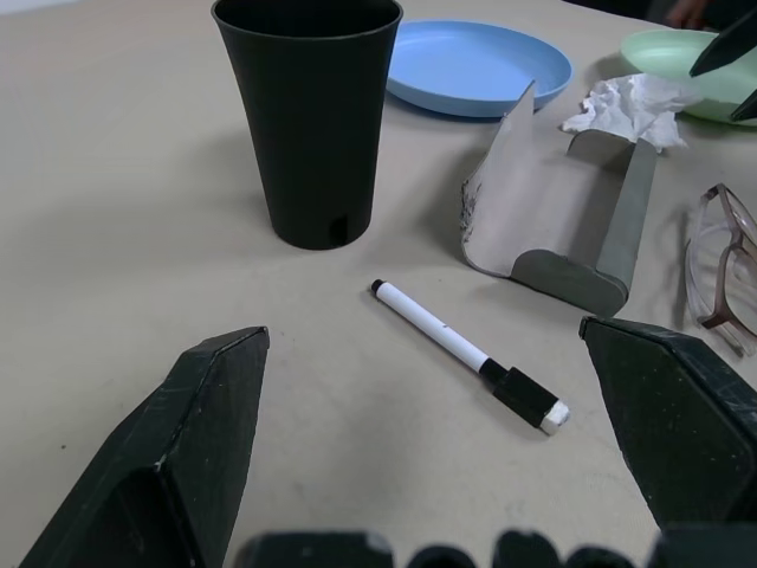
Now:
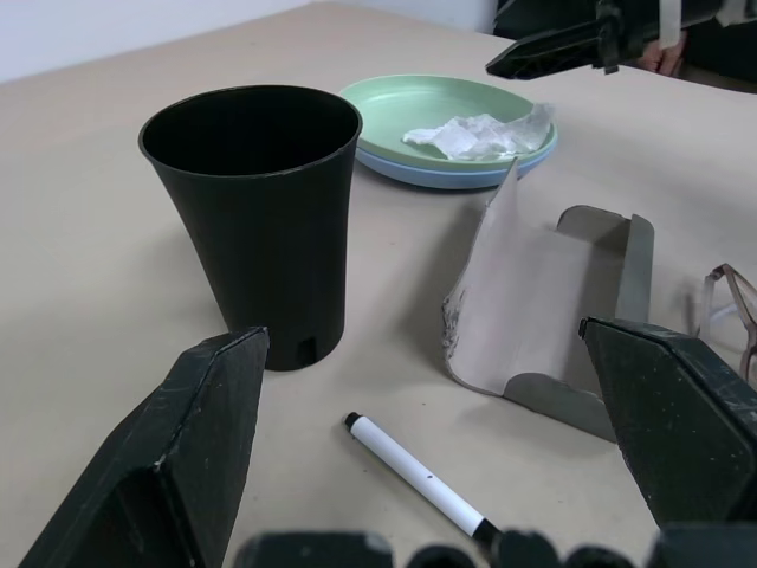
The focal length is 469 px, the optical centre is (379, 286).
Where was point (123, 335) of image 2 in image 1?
[176, 216]
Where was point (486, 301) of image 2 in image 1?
[499, 206]
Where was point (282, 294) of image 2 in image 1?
[323, 168]
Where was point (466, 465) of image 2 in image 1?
[475, 326]
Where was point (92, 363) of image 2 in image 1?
[150, 236]
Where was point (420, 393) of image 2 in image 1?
[437, 272]
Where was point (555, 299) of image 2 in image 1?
[561, 208]
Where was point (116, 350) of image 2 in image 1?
[170, 227]
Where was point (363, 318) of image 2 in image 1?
[388, 214]
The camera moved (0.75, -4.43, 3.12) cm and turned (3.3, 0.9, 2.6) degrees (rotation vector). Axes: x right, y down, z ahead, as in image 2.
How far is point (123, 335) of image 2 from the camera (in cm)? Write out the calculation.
Same point in image 1: (176, 216)
Lens distortion: small
Corrected for the turn = (176, 216) rotated by (-3.3, -0.9, -2.6) degrees = (166, 252)
Parallax in y = 252 - 335 = -83 px
Pixels from centre = 252 - 286 = -34 px
Depth = (focal length * move down - pixels from centre * move ahead) / parallax = (469 * (-4.43) - (-34) * 3.12) / (-83) = (-2077.67 - (-106.08)) / (-83) = -1971.59 / (-83) = 23.8 cm
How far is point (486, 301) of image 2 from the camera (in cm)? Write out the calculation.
Same point in image 1: (499, 206)
Lens distortion: small
Corrected for the turn = (499, 206) rotated by (-3.3, -0.9, -2.6) degrees = (487, 229)
Parallax in y = 229 - 301 = -72 px
Pixels from centre = 229 - 286 = -57 px
Depth = (focal length * move down - pixels from centre * move ahead) / parallax = (469 * (-4.43) - (-57) * 3.12) / (-72) = (-2077.67 - (-177.84)) / (-72) = -1899.83 / (-72) = 26.4 cm
